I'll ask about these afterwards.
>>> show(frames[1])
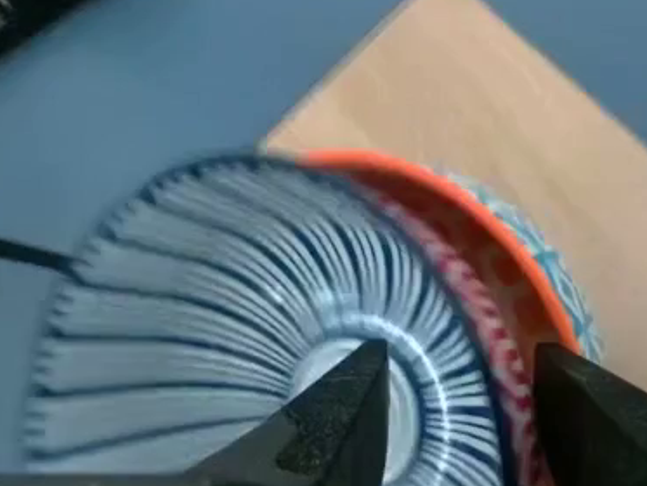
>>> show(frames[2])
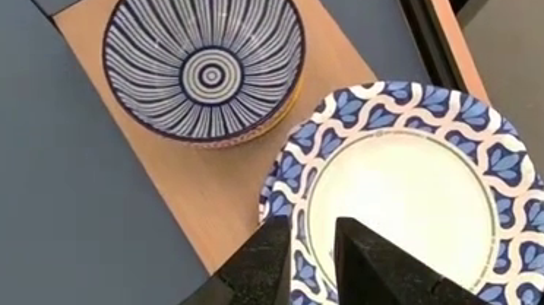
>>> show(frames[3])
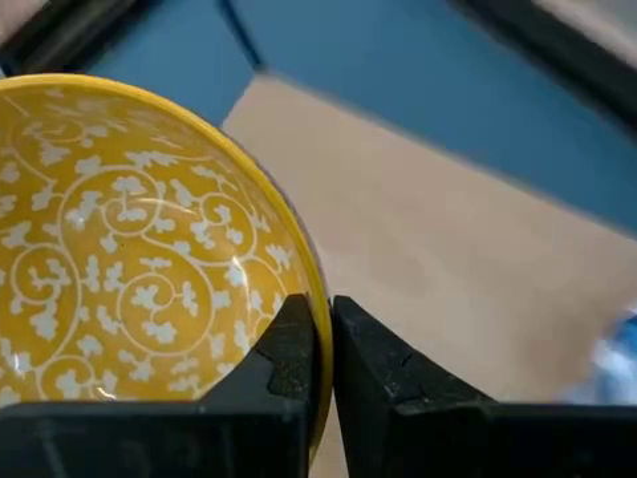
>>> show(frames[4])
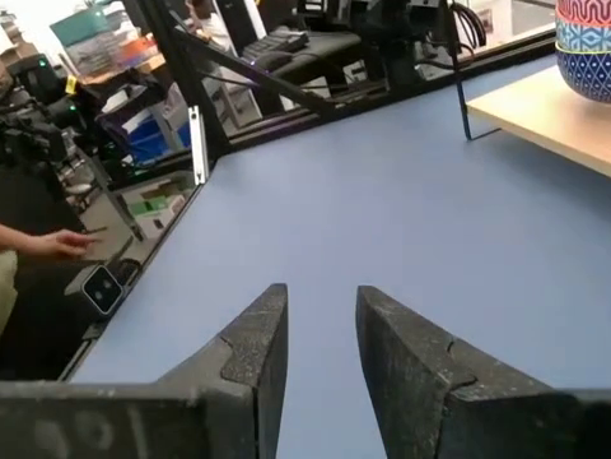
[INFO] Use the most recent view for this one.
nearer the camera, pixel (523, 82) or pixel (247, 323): Pixel (247, 323)
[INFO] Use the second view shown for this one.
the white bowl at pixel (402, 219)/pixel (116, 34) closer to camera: Pixel (116, 34)
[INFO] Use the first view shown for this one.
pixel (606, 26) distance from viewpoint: 24.0 centimeters
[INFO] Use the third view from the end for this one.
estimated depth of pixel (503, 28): 138.8 centimeters
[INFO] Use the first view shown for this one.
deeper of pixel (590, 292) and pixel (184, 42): Pixel (184, 42)
